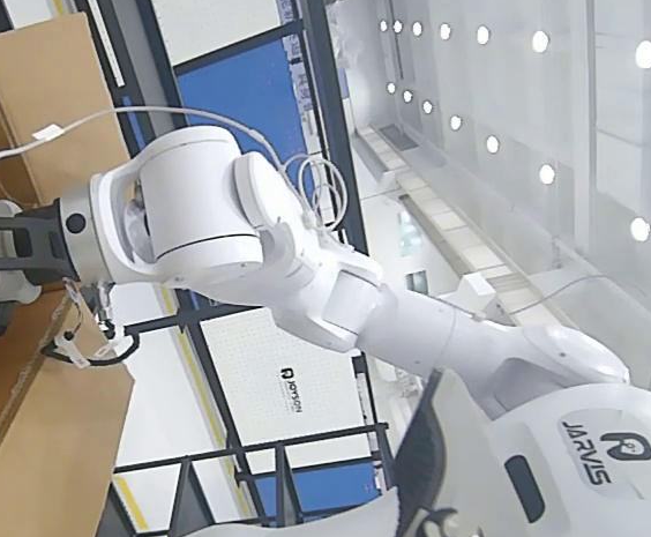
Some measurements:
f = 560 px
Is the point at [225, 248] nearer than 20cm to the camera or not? Nope
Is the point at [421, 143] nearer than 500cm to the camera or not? Nope
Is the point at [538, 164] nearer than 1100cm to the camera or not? Yep
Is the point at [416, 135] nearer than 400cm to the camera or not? Nope
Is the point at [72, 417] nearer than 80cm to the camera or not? Yep
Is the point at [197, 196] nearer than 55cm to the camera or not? Yep
